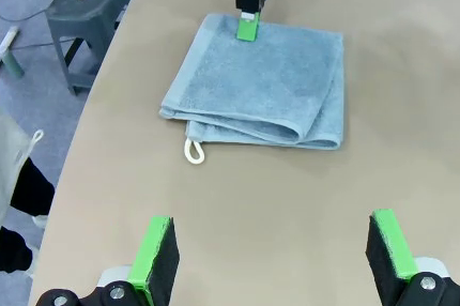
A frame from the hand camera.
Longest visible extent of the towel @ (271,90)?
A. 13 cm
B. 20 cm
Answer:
B
